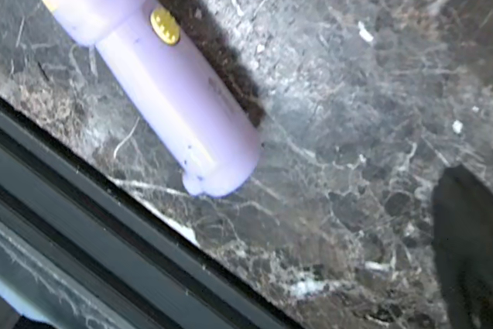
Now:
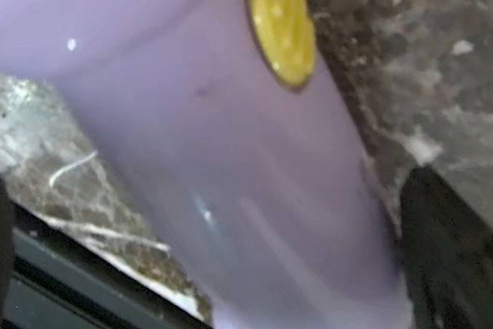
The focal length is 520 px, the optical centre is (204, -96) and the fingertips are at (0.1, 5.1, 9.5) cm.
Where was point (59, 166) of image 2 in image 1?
[117, 144]
